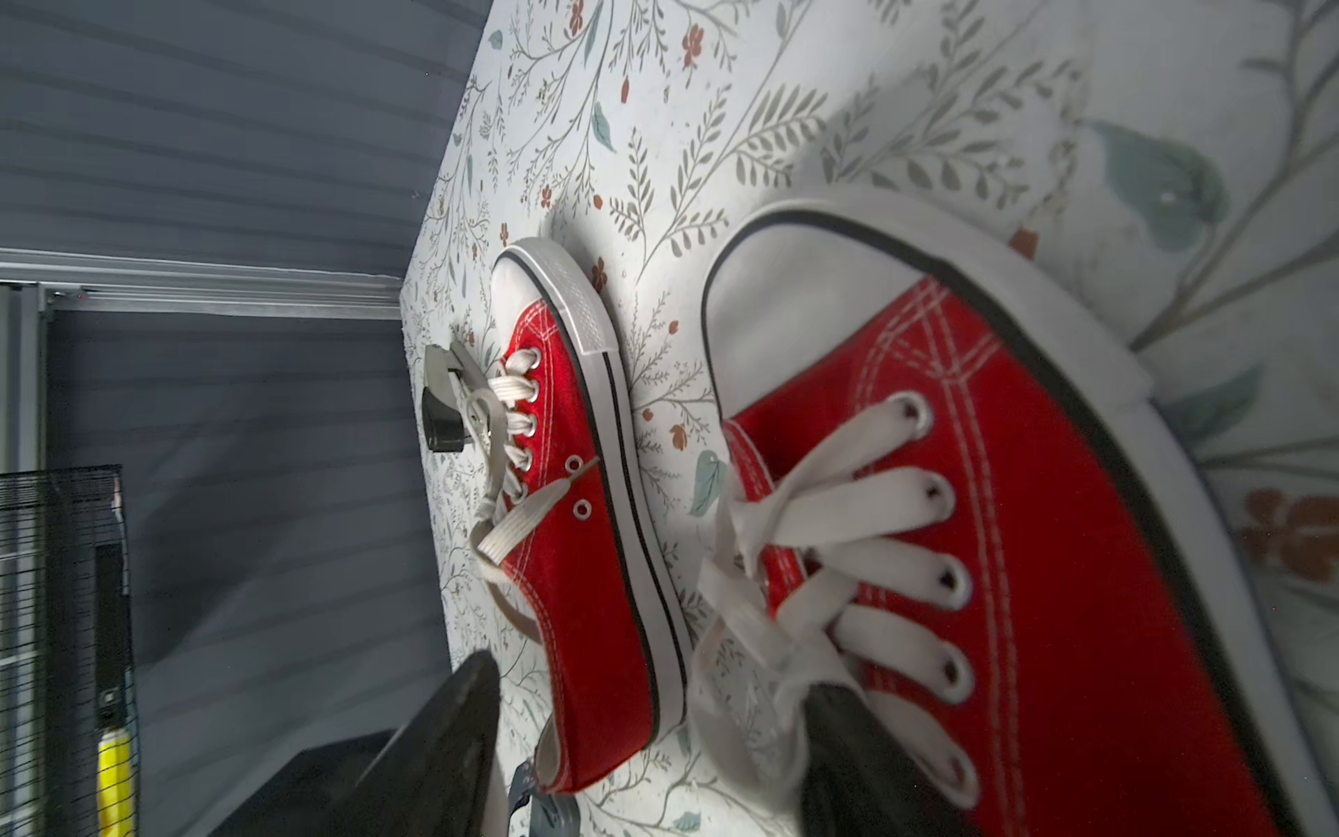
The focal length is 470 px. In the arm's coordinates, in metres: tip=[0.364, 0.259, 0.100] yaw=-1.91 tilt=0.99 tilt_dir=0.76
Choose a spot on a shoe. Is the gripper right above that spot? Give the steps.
Shoe: pixel (565, 536)
Where the gripper would land: (778, 619)
Offset right in the picture ~ -0.111 m
Offset up in the picture ~ -0.008 m, ignoring height (the point only appears above the landing spot because of the viewpoint)
Picture right, in the arm's axes = (cos(yaw), sin(yaw)) = (cos(-1.91), sin(-1.91)) = (-0.333, -0.943)
Picture up, in the arm's axes = (-sin(yaw), cos(yaw)) = (0.943, -0.333)
Move = offset right * picture right + offset up * picture up = -0.111 * (-0.333, -0.943) + (-0.008) * (0.943, -0.333) = (0.029, 0.107) m
Target = tip + move = (0.364, 0.259) + (0.029, 0.107) = (0.393, 0.366) m
Length of the move = sqrt(0.029**2 + 0.107**2) = 0.111 m
Lined up (within 0.02 m)? 0.111 >= 0.02, so no
